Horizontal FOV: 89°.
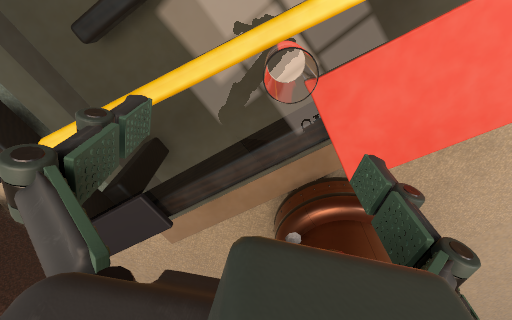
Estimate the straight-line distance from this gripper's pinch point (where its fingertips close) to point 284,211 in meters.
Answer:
0.954

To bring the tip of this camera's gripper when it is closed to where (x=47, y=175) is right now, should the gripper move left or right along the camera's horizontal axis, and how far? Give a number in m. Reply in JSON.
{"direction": "left", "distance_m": 0.069}

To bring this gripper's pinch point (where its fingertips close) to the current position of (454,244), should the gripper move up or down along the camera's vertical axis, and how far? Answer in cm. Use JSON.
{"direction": "down", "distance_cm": 4.6}

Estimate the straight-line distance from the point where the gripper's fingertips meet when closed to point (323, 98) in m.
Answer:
0.334

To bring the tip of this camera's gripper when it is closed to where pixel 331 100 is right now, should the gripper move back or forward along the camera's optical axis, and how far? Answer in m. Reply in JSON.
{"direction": "forward", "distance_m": 0.298}

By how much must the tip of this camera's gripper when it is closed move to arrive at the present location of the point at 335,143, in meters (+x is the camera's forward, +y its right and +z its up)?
(0.341, 0.153, 0.021)

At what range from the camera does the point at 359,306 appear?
2.9cm

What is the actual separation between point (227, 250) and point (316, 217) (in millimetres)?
598

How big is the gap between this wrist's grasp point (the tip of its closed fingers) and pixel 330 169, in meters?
0.951

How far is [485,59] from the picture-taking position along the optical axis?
427 millimetres

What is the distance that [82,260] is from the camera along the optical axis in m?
0.068

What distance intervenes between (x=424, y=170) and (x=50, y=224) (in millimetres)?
1255

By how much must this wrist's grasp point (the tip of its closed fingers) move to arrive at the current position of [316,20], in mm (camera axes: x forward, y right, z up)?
(219, 88, 196)

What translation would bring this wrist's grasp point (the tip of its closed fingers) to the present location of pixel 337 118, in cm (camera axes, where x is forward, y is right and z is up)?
(31.5, 14.9, 6.6)

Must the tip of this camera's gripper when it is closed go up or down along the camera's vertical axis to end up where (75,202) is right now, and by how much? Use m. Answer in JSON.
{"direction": "down", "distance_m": 0.023}

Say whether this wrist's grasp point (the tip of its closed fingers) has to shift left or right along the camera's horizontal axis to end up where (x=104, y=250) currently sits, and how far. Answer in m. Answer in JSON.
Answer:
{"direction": "left", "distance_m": 0.041}

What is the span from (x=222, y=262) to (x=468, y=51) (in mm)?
1334

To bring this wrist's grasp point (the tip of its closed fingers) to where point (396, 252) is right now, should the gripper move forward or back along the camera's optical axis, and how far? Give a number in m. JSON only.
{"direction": "back", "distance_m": 0.046}

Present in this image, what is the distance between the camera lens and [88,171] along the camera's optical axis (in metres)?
0.105

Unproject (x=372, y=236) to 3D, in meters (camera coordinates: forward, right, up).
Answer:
(0.915, 0.405, -0.266)
